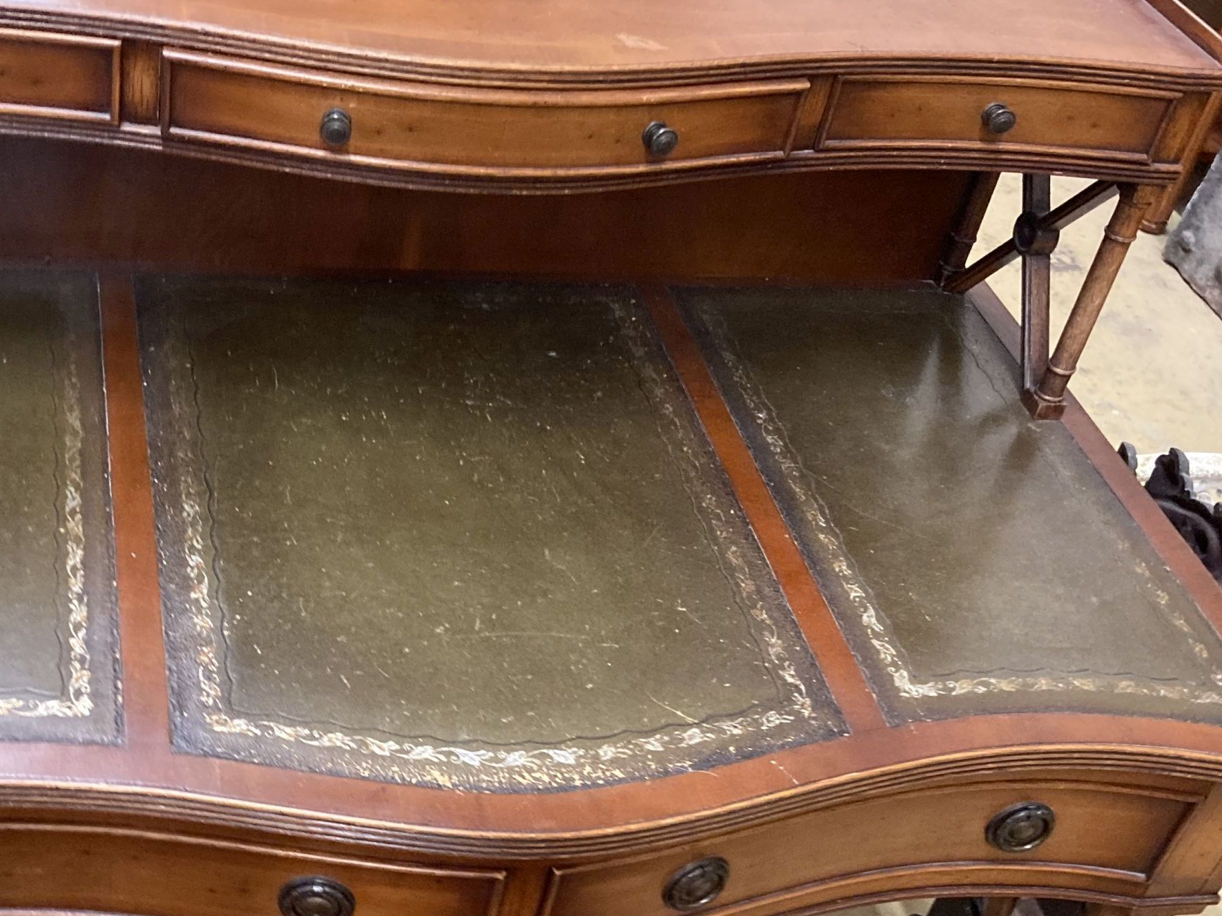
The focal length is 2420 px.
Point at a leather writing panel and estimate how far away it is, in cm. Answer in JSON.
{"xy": [453, 539], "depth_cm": 143.1}
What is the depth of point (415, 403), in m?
1.533
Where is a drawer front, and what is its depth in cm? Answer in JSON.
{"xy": [101, 891], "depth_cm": 132.0}
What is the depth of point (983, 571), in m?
1.489
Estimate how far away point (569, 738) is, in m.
1.318
